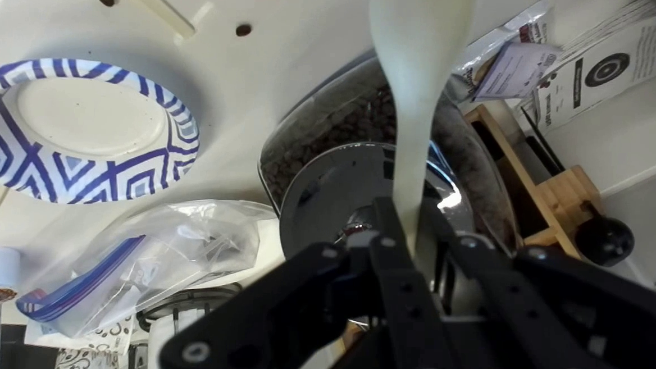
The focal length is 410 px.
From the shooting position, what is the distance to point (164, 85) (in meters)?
0.317

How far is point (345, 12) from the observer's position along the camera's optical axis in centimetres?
30.4

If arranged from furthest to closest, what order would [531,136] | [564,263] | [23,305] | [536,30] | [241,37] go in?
[531,136] > [23,305] > [536,30] > [241,37] > [564,263]

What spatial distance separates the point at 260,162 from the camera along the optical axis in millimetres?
326

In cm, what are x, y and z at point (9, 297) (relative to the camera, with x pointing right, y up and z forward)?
(-33.4, -11.8, 43.2)

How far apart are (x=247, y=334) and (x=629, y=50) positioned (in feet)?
1.614

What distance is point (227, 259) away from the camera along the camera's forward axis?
17.14 inches

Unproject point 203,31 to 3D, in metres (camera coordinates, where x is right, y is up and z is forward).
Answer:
(-0.087, 0.107, 0.288)

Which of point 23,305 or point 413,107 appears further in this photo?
point 23,305

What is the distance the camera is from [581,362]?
0.072 m

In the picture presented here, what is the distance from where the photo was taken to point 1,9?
0.244 m

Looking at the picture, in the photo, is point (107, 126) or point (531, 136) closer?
point (107, 126)

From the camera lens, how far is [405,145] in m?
0.157

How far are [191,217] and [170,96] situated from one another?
0.519 feet

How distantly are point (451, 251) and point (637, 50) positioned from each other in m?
0.436

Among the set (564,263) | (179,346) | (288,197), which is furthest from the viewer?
(288,197)

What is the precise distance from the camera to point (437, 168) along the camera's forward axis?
0.801ft

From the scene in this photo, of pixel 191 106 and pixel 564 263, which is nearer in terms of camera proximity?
pixel 564 263

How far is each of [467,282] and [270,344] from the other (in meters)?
0.055

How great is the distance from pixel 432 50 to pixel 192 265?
0.357 metres

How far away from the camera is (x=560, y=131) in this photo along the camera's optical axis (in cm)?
50.5

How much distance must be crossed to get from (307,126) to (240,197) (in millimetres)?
199

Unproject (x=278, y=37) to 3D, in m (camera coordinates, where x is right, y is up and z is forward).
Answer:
(-0.037, 0.110, 0.308)
